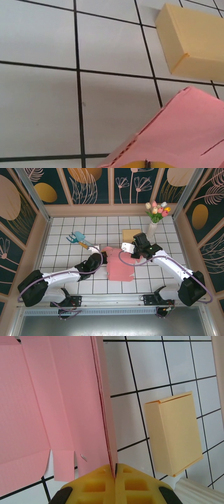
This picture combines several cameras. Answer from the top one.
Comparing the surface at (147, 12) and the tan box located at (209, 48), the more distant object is the surface at (147, 12).
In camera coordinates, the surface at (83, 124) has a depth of 0.255 meters.
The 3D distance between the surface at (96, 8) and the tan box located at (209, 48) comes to 0.171 meters.
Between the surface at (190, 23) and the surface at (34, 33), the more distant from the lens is the surface at (190, 23).
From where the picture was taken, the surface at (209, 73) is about 0.342 meters away.
